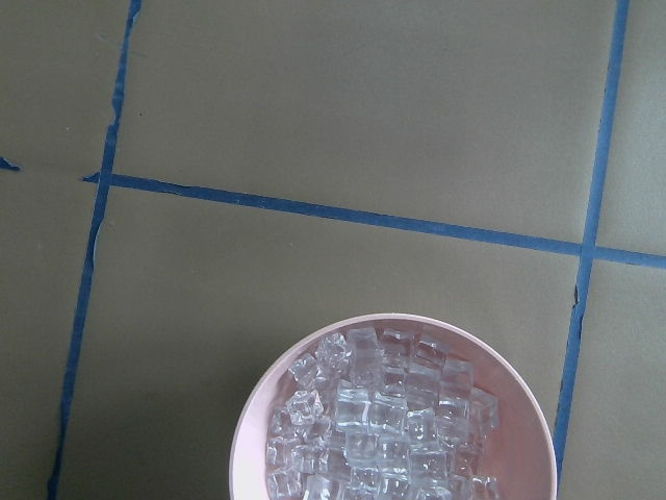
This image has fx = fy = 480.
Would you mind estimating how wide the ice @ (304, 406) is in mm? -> I'd put it at 23 millimeters.
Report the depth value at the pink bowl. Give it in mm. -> 327 millimeters or so.
